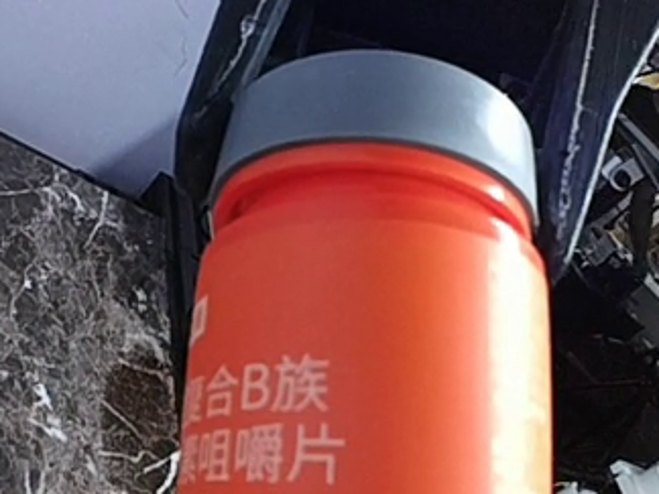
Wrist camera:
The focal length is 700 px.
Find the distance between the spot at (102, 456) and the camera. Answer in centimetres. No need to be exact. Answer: 43 cm
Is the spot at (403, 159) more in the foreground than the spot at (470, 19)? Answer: yep
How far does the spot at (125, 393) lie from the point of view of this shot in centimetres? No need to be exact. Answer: 48 cm
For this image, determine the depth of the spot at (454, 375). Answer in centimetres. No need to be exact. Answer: 7 cm
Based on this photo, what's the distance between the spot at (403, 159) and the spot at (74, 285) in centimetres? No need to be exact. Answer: 48 cm
